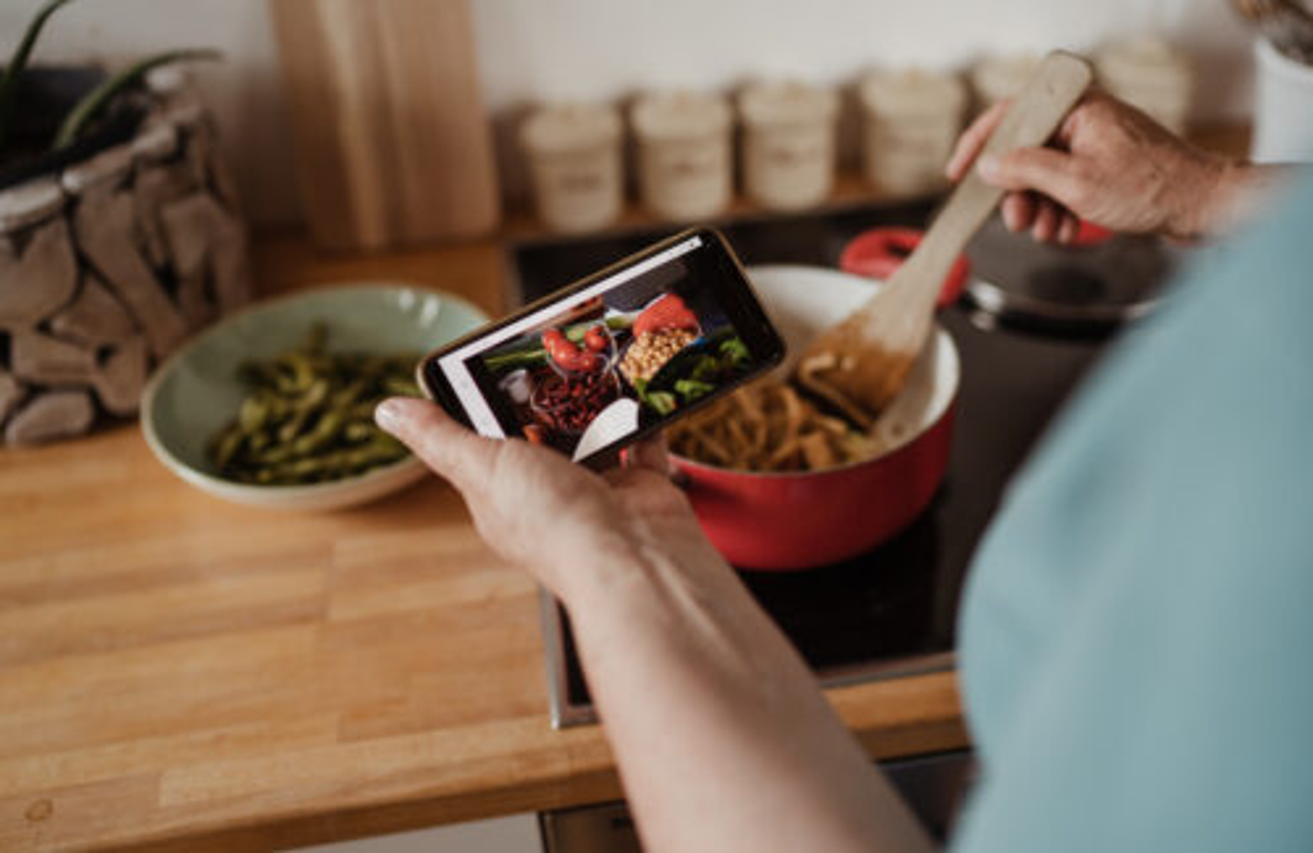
I'm trying to tell which is farther from the camera, the smartphone or the ceramic bowl. -> the ceramic bowl
depth of point (607, 560) -> 68.6 centimetres
Estimate how far the wooden spoon near (917, 282) lies from the smartphone near (613, 353) in the physical scene. -> 21.3 centimetres
How far away from the viewer does the wooden spoon sit? -> 92.0 centimetres
Can you see whether point (573, 198) or point (605, 442) is farther from the camera? -> point (573, 198)
How far is the red pot near (836, 492) away from the ceramic bowl near (269, 334)? -> 38.6 centimetres
